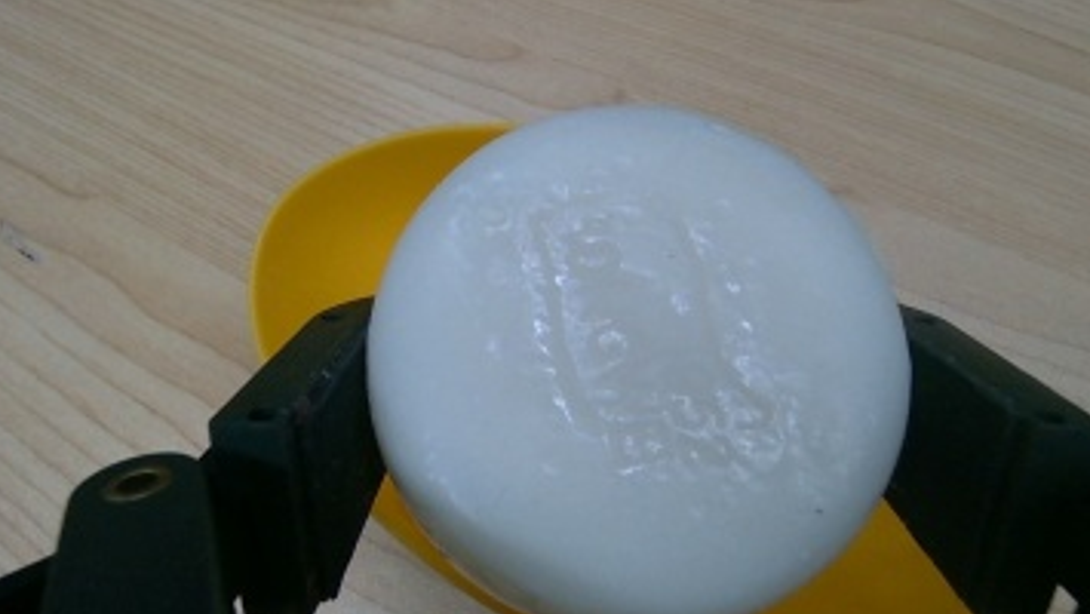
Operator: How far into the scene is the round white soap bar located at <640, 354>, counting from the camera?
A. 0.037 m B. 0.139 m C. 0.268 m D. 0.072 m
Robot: D
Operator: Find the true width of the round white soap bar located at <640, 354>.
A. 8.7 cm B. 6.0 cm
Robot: B
